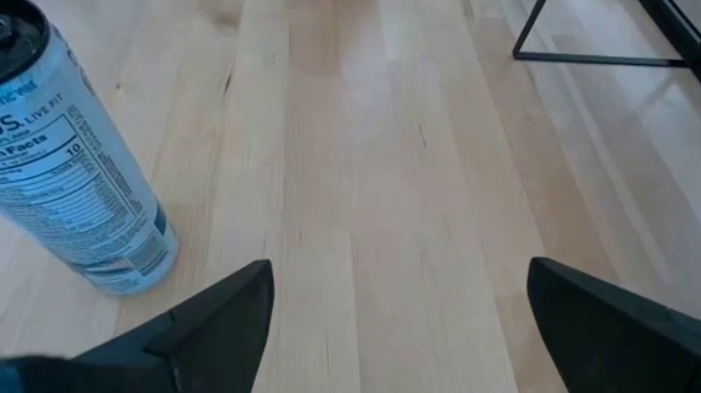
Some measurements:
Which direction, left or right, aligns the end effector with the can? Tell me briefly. Left, as far as I can tell.
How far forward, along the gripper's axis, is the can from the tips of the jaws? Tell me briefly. 46 millimetres.
